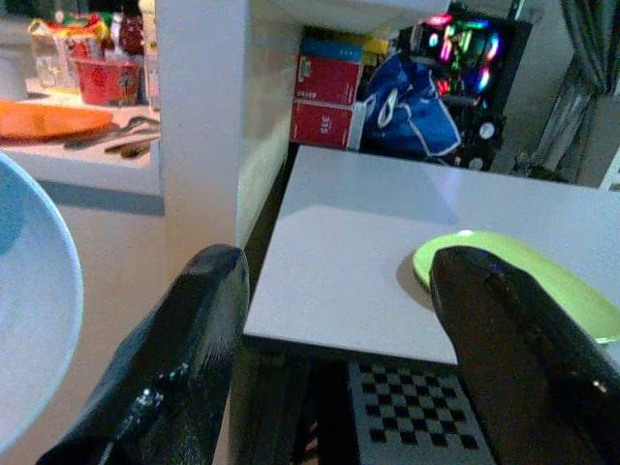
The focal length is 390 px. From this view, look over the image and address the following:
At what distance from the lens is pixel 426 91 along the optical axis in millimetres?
1051

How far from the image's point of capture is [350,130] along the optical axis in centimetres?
100.2

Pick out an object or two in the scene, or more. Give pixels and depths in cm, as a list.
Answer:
- blue bag [412,112]: 103.3 cm
- grey worktop [387,242]: 54.3 cm

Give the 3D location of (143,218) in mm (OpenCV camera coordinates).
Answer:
(-211, -12, 506)

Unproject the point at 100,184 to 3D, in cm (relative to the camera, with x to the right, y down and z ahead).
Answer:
(-25.5, -5.3, 48.2)

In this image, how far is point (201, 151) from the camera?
45.1 centimetres

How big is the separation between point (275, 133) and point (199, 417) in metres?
0.721

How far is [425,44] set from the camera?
142.2 centimetres

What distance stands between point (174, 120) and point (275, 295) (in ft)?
0.734

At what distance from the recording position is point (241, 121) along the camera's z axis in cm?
43.6

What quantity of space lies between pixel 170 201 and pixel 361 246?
0.252 metres

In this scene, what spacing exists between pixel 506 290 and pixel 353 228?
0.501 meters

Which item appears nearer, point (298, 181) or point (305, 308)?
point (305, 308)

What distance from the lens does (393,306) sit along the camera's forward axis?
1.352 feet

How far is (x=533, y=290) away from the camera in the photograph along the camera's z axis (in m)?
0.074

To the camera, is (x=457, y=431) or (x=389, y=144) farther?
(x=389, y=144)

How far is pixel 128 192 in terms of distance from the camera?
1.584 feet

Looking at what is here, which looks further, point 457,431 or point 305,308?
point 457,431
